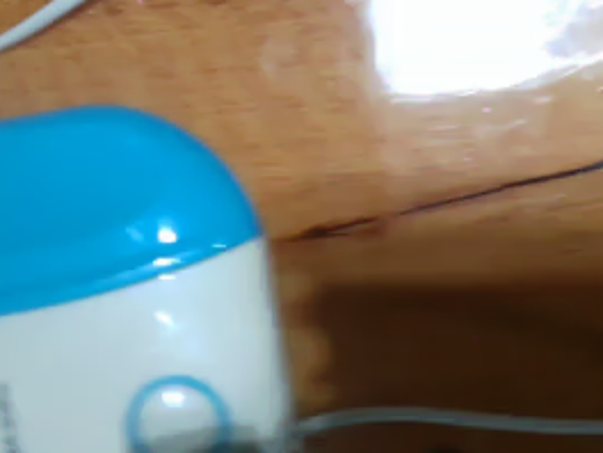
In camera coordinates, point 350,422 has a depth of 11 inches.
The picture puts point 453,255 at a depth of 11 inches.
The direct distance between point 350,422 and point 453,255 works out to 2 inches.
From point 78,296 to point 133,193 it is 1 inch.
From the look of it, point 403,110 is 11 inches from the camera.
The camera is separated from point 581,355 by 11 inches.
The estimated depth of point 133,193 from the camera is 10 inches.
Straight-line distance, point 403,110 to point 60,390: 4 inches.
